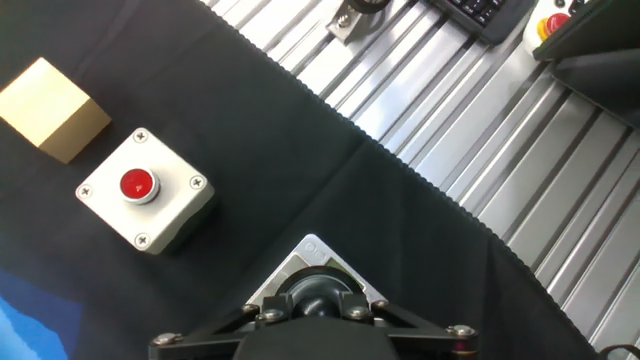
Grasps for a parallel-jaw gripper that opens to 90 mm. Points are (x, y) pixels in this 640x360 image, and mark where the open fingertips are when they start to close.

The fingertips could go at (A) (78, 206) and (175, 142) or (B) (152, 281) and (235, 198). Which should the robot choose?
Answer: A

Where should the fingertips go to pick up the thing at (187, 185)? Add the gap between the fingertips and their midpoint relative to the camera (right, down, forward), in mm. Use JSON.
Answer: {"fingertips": [[106, 232], [192, 156]], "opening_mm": 90, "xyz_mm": [-140, 14, 369]}

